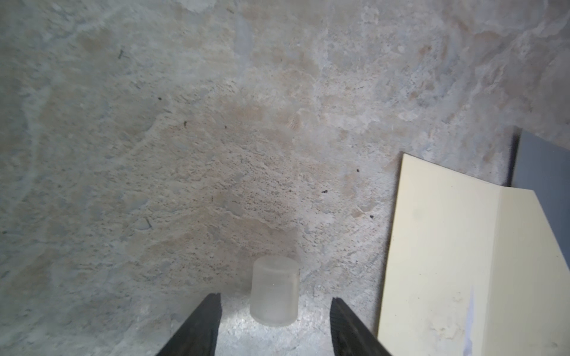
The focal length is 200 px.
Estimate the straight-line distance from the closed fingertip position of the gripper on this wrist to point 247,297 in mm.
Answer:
28

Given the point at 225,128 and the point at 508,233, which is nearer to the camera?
the point at 225,128

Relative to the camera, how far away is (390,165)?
0.141 m

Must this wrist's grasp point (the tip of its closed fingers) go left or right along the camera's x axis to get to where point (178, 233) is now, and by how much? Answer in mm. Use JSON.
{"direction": "left", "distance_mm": 51}

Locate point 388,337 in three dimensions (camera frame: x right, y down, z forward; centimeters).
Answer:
(8.0, 9.8, 14.0)

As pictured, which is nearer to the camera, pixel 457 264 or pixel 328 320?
pixel 328 320

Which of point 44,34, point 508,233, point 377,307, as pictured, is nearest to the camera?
point 44,34

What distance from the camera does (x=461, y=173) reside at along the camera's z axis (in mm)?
157

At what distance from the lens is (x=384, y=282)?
0.139 m

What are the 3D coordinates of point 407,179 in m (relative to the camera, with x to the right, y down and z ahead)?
(0.095, -0.007, 0.143)

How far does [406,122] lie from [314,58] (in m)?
0.080

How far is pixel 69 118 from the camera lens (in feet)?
0.310

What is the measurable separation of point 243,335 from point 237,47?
0.155 meters

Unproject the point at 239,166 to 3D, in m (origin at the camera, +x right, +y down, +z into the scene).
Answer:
(-0.021, -0.012, 0.115)

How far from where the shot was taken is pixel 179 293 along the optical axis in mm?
107

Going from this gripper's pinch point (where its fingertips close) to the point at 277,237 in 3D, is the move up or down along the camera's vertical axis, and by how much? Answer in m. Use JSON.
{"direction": "up", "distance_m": 0.024}

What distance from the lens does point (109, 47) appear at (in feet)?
0.323

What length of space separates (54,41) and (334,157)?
0.502ft

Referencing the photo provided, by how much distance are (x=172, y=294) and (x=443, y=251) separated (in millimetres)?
189

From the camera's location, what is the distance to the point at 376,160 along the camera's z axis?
138 mm

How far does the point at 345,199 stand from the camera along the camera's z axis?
0.132 metres

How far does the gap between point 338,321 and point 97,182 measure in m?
0.129

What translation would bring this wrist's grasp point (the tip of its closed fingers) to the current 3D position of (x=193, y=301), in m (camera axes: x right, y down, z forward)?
(-0.044, 0.006, 0.015)

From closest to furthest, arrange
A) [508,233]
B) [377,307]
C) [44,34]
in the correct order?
1. [44,34]
2. [377,307]
3. [508,233]

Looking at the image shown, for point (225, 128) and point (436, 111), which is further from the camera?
point (436, 111)

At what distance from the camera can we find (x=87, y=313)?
0.097 m

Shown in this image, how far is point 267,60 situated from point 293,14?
1.31 inches
